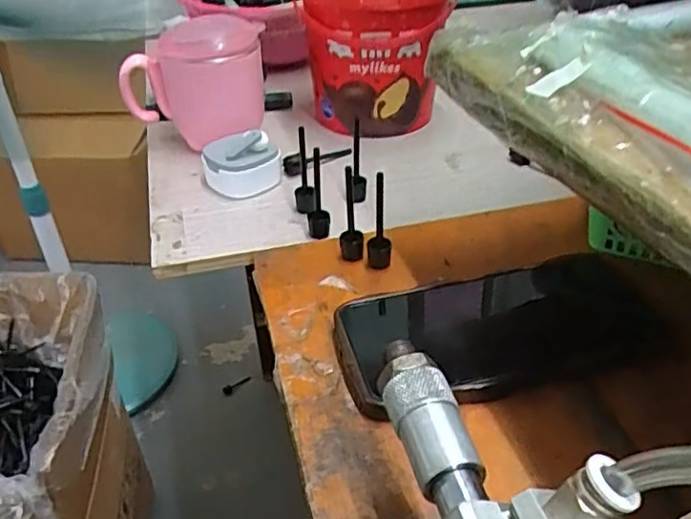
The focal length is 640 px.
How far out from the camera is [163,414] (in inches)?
47.44

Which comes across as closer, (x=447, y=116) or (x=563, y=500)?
(x=563, y=500)

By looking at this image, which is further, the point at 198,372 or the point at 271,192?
the point at 198,372

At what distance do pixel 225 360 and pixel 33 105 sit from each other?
0.799 m

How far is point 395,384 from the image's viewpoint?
0.734ft

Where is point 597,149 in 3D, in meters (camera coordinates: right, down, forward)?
(0.090, -0.039, 0.228)

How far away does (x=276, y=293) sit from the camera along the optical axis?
37.5 centimetres

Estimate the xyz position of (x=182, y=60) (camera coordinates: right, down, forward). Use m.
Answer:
(-0.120, -0.147, 0.471)

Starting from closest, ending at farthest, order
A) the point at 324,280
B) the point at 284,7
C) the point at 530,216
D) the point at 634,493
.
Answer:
1. the point at 634,493
2. the point at 324,280
3. the point at 530,216
4. the point at 284,7

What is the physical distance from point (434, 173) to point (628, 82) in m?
0.266

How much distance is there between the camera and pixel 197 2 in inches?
23.19

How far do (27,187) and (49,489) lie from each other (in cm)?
59.4

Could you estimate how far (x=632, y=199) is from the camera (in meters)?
0.209

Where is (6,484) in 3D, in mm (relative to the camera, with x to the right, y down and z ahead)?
(-319, 211, 598)

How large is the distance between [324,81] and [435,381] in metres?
0.364

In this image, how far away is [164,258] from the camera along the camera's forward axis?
16.09 inches

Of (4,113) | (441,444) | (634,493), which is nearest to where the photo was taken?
(634,493)

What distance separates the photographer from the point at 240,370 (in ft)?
4.106

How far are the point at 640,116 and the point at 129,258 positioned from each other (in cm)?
138.3

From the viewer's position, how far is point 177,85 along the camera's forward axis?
0.500 meters

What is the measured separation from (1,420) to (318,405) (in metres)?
0.625

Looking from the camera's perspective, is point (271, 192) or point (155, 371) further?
point (155, 371)

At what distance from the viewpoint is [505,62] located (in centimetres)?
29.3
